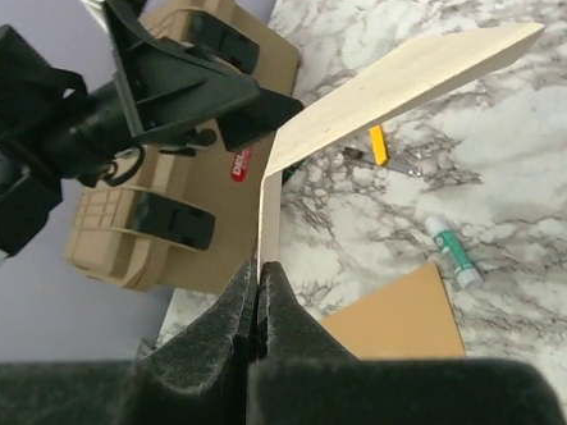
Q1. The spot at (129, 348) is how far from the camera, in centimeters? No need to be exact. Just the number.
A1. 96

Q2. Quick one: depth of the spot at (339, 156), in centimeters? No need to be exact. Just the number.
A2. 67

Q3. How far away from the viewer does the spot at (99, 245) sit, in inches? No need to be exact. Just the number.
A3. 26

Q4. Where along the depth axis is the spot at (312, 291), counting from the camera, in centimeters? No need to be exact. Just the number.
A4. 63

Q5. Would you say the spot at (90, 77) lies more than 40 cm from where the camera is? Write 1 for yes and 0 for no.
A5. 1

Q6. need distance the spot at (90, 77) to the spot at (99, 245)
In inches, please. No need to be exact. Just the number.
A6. 13

